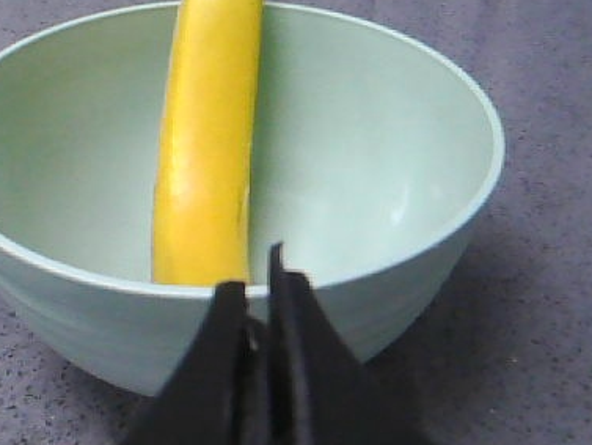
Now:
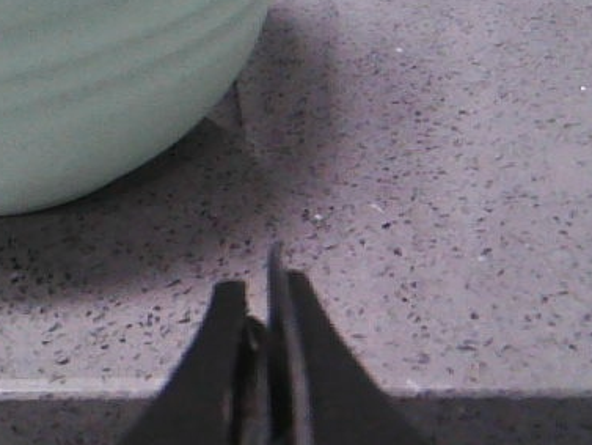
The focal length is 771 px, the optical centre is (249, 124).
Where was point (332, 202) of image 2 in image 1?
[470, 443]
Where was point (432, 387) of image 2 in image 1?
out of view
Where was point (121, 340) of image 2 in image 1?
out of view
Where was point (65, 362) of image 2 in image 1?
out of view
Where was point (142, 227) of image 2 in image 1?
hidden
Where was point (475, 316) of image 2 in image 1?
out of view
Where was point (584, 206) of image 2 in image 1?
out of view
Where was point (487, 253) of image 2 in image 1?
out of view
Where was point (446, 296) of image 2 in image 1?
out of view
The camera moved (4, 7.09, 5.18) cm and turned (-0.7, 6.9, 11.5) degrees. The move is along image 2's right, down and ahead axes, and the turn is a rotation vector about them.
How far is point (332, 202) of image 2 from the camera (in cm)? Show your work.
Same point in image 1: (470, 443)
Lens distortion: small
With the camera's turn undone = (470, 443) rotated by (0.7, -6.9, -11.5) degrees = (428, 383)
Shift in y = 383 - 202 = 181 px
Pixels from centre = 383 - 124 = 259 px
Depth = (focal length * move down - pixels from centre * move ahead) / shift = (771 * 7.09 - 259 * 5.18) / 181 = (5466.39 - 1341.62) / 181 = 4124.77 / 181 = 22.8 cm
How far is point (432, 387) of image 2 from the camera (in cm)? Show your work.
Same point in image 1: out of view, so can't triangulate
Depth: about 17.3 cm
